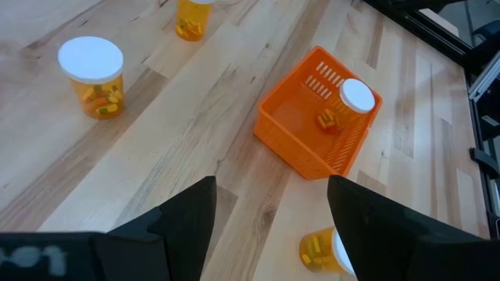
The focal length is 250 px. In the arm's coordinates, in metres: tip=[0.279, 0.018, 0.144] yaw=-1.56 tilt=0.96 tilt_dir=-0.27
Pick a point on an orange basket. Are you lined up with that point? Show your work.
Orange basket: pixel (308, 155)
Where the gripper would land if it went straight down: (201, 245)
Gap right in the image ~ 0.087 m
Gap up in the image ~ 0.081 m
Image right, in the arm's axes = (cos(yaw), sin(yaw)) = (cos(-1.56), sin(-1.56)) = (0.011, -1.000)
Image up, in the arm's axes = (-sin(yaw), cos(yaw)) = (1.000, 0.011)
Move = gap right * image right + gap up * image up = 0.087 * (0.011, -1.000) + 0.081 * (1.000, 0.011) = (0.082, -0.086) m
New position = tip + move = (0.279, 0.018) + (0.082, -0.086) = (0.361, -0.068) m
Distance to move = sqrt(0.082**2 + (-0.086)**2) = 0.119 m
Lined up (within 0.02 m)? 0.119 >= 0.02, so no
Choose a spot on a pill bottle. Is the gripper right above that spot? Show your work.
Pill bottle: pixel (89, 55)
Where the gripper would land if it went straight down: (201, 245)
Gap right in the image ~ -0.119 m
Gap up in the image ~ 0.123 m
Image right, in the arm's axes = (cos(yaw), sin(yaw)) = (cos(-1.56), sin(-1.56)) = (0.011, -1.000)
Image up, in the arm's axes = (-sin(yaw), cos(yaw)) = (1.000, 0.011)
Move = gap right * image right + gap up * image up = -0.119 * (0.011, -1.000) + 0.123 * (1.000, 0.011) = (0.122, 0.120) m
New position = tip + move = (0.279, 0.018) + (0.122, 0.120) = (0.401, 0.138) m
Distance to move = sqrt(0.122**2 + 0.120**2) = 0.171 m
Lined up (within 0.02 m)? 0.171 >= 0.02, so no
